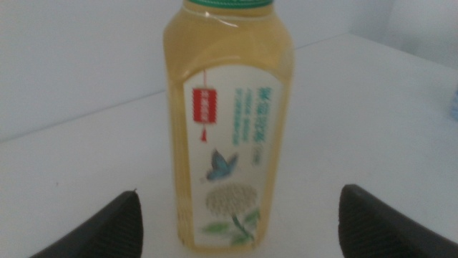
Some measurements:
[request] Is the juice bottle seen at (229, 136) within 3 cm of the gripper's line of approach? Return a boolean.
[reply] True
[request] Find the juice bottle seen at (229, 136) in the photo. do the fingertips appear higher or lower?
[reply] Lower
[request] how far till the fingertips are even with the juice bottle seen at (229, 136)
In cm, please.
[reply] 4.0 cm
